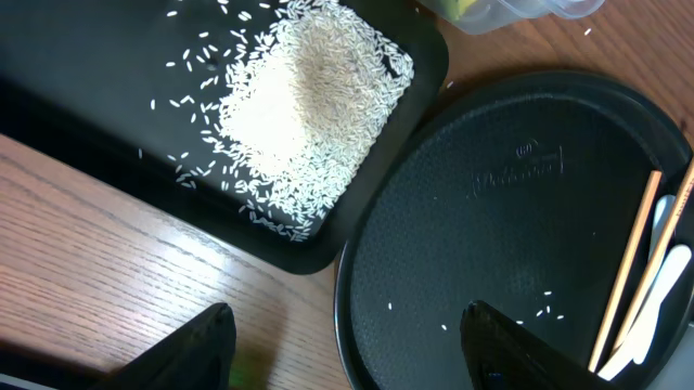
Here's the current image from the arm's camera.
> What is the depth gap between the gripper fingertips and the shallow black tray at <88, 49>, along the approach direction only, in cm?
17.1
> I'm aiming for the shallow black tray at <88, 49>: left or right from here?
left
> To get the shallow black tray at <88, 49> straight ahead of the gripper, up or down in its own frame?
up
